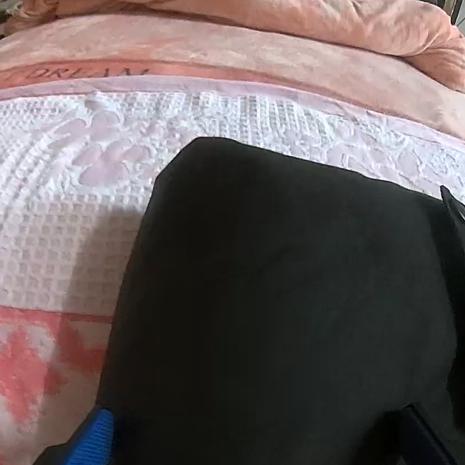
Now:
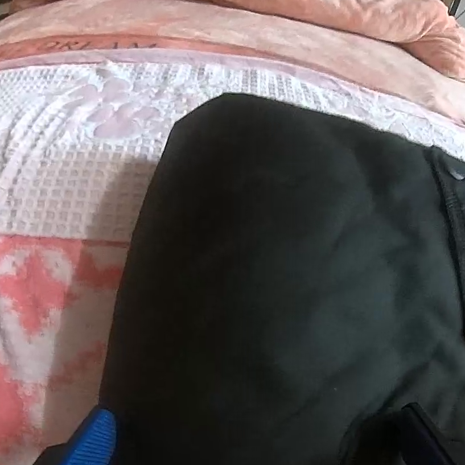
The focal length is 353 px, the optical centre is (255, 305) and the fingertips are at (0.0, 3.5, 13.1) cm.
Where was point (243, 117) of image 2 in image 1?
[230, 166]
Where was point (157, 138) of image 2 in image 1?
[147, 185]
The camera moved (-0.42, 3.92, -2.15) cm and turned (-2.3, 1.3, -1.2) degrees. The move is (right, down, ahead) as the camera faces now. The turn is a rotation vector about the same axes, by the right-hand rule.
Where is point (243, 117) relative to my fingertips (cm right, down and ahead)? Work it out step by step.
Match in image 1: (230, 166)
Lens distortion: too large to triangulate
Estimated depth ≈ 15.5 cm
Right of the camera ≈ -0.6 cm
Down from the camera ≈ -9.2 cm
From the fingertips = (right, down, depth) − fingertips = (-0.6, -9.2, 15.5) − (0.0, 3.5, 13.1) = (-0.6, -12.7, 2.4) cm
Between the fingers? no
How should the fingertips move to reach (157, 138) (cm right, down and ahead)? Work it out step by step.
Match in image 1: (147, 185)
Lens distortion: too large to triangulate
Estimated depth ≈ 28.6 cm
Right of the camera ≈ -9.0 cm
Down from the camera ≈ -15.2 cm
From the fingertips = (right, down, depth) − fingertips = (-9.0, -15.2, 28.6) − (0.0, 3.5, 13.1) = (-9.0, -18.7, 15.5) cm
Between the fingers? no
